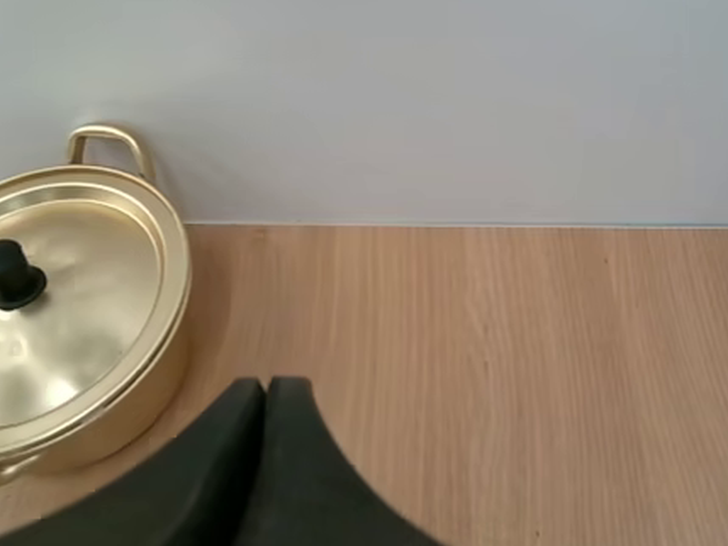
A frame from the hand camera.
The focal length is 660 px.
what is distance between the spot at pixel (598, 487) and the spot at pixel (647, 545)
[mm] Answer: Measured point to point, the spot at pixel (598, 487) and the spot at pixel (647, 545) are 30 mm apart.
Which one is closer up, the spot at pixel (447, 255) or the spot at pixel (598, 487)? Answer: Weighing the spot at pixel (447, 255) against the spot at pixel (598, 487) for camera distance, the nearer is the spot at pixel (598, 487).
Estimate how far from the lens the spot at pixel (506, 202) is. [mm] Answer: From the lens, the spot at pixel (506, 202) is about 397 mm away.
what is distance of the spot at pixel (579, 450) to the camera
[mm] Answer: The estimated depth of the spot at pixel (579, 450) from the camera is 331 mm.
